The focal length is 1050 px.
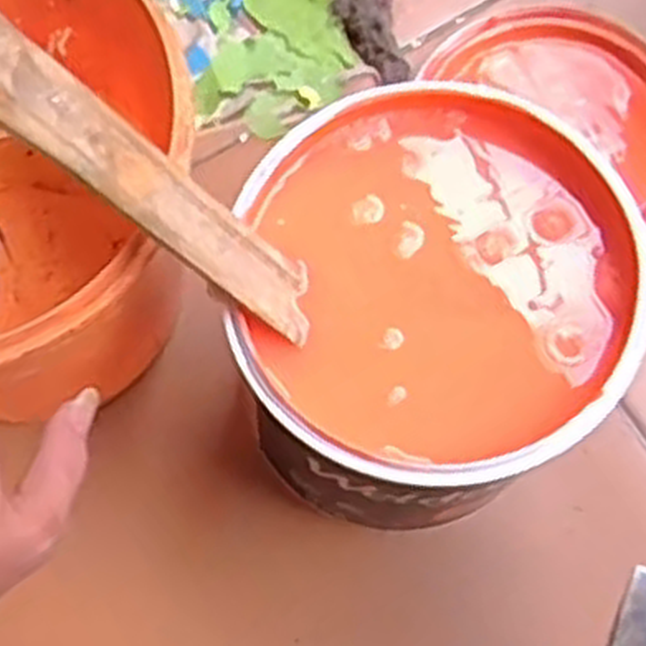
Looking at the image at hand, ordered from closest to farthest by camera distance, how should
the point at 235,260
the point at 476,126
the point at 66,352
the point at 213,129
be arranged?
1. the point at 235,260
2. the point at 476,126
3. the point at 66,352
4. the point at 213,129

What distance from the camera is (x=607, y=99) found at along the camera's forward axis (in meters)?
0.682

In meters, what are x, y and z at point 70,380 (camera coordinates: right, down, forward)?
(-0.139, 0.032, 0.568)

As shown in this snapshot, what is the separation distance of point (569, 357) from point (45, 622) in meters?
0.324

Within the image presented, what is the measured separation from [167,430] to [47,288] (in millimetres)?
121

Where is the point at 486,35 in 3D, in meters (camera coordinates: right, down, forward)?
(0.102, -0.180, 0.686)

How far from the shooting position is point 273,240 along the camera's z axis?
1.543 feet

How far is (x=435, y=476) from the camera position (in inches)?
16.99

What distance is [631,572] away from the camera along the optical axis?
1.956ft

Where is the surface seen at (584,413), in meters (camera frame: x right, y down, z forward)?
(0.105, 0.037, 0.434)

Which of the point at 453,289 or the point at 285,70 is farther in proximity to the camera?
the point at 285,70

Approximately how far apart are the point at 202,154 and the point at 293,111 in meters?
0.063

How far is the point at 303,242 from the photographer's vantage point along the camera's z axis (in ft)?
1.550

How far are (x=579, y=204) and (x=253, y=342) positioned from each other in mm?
154

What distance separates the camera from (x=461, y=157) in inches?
19.05

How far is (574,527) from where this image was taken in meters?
0.600

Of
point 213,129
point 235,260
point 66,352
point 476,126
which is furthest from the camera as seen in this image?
point 213,129

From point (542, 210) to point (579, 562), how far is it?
0.735ft

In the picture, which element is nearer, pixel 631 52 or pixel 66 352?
pixel 66 352

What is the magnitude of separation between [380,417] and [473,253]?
8.7 cm

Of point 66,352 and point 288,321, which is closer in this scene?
point 288,321

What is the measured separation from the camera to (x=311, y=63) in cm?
68.4

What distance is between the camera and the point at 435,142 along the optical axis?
48.6 cm
